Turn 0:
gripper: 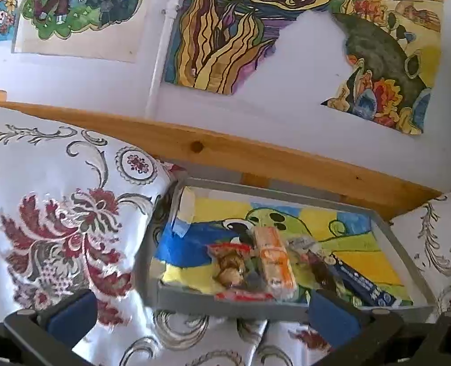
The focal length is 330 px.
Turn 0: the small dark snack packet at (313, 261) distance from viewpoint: 0.419 m.
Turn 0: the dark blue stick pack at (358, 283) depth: 0.395 m.
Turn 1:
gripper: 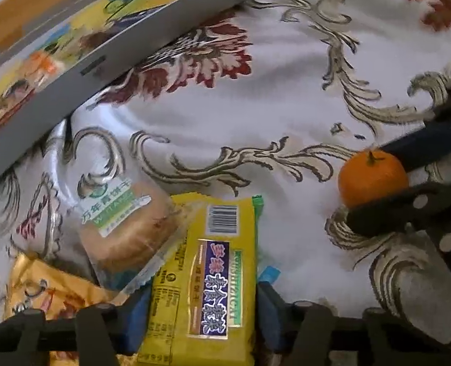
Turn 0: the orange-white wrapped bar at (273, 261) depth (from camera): 0.379 m.
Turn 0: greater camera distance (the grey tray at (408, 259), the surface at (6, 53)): The surface at (6, 53).
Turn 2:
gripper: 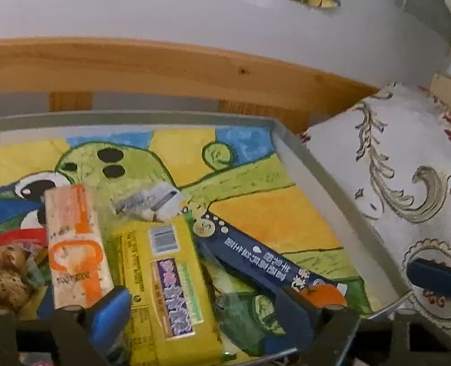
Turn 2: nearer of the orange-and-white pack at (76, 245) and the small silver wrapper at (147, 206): The orange-and-white pack.
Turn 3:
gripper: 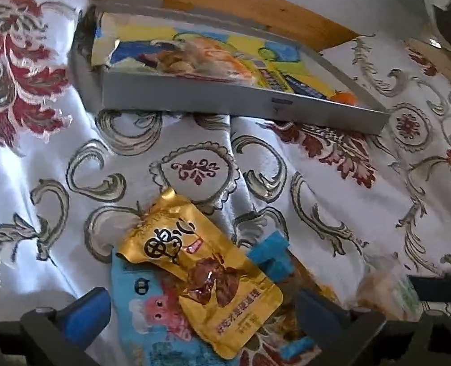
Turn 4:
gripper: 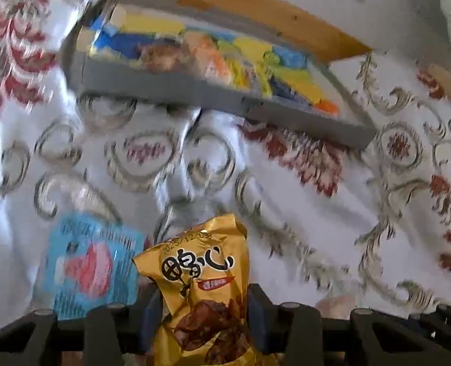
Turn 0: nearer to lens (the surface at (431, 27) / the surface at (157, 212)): The surface at (157, 212).
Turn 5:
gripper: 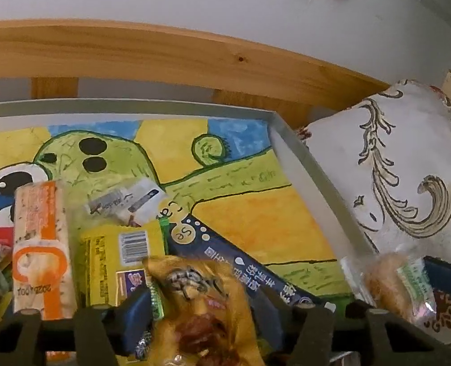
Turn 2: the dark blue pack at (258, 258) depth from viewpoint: 0.232 m.
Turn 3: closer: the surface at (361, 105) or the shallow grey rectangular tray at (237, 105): The shallow grey rectangular tray at (237, 105).
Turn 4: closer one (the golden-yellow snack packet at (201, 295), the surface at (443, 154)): The golden-yellow snack packet at (201, 295).
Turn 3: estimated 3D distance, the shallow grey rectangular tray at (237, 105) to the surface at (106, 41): 0.133 m.
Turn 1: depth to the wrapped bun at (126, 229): 0.146 m.
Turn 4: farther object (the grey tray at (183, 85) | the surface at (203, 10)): The surface at (203, 10).
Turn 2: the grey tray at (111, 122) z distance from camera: 0.314 m.
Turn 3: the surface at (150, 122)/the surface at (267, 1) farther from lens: The surface at (267, 1).
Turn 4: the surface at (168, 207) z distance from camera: 0.245 m.
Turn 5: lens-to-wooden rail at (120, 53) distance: 0.278 m.
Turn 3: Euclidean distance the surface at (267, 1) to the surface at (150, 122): 0.363 m.
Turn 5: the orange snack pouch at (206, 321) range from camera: 0.127 m.
